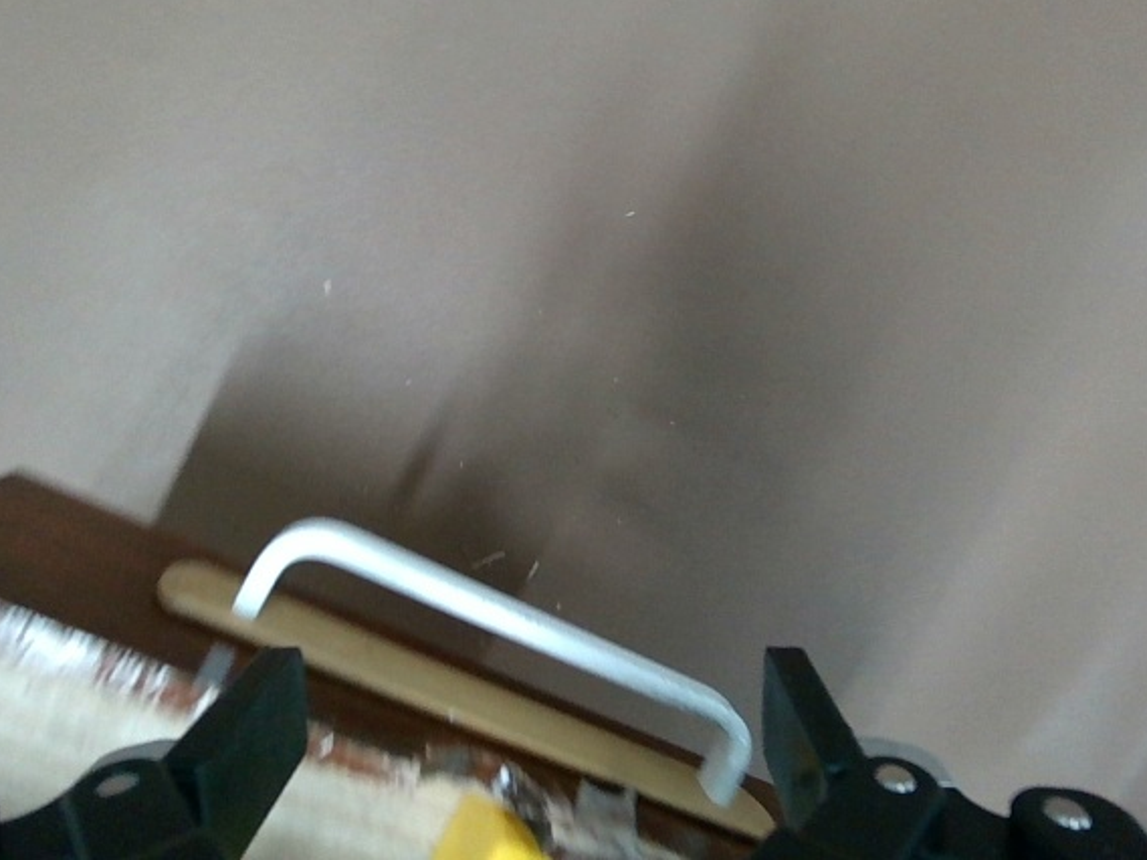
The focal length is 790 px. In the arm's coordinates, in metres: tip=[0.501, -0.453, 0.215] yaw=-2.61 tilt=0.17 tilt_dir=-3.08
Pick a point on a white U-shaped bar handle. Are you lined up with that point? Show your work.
White U-shaped bar handle: at (328, 542)
Going straight down, the gripper lands at: (489, 441)
Offset right in the image ≈ -0.051 m
Offset up in the image ≈ 0.010 m (measured in the arm's xy plane; from this camera angle, the point appears below the landing spot)
Image right, in the arm's axes = (cos(yaw), sin(yaw)) = (cos(-2.61), sin(-2.61)) = (-0.862, -0.507)
Image up, in the arm's axes = (-sin(yaw), cos(yaw)) = (0.507, -0.862)
Move = offset right · image right + offset up · image up = -0.051 · (-0.862, -0.507) + 0.010 · (0.507, -0.862) = (0.049, 0.017) m
New position = tip + move = (0.501, -0.453) + (0.049, 0.017) = (0.550, -0.436) m
Distance to move = √(0.049² + 0.017²) = 0.052 m
Lined up (within 0.02 m)? 0.052 ≥ 0.02, so no
